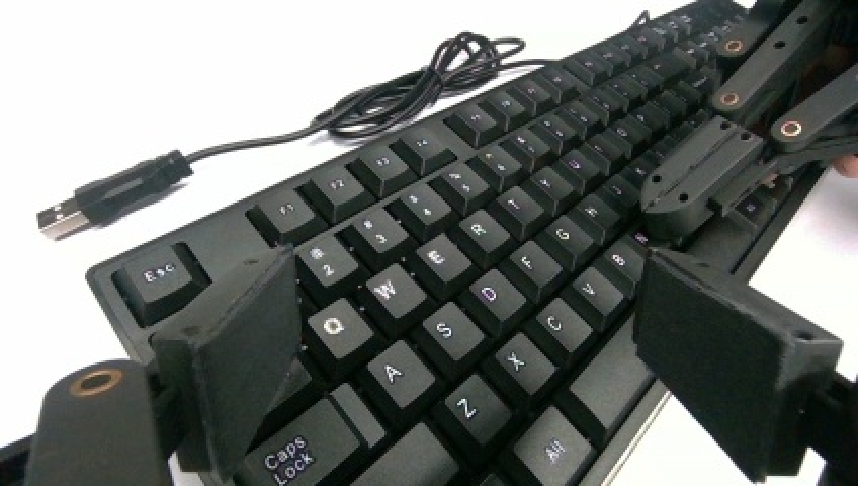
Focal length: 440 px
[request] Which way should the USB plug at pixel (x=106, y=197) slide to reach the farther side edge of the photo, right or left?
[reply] right
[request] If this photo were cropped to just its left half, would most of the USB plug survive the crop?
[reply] yes
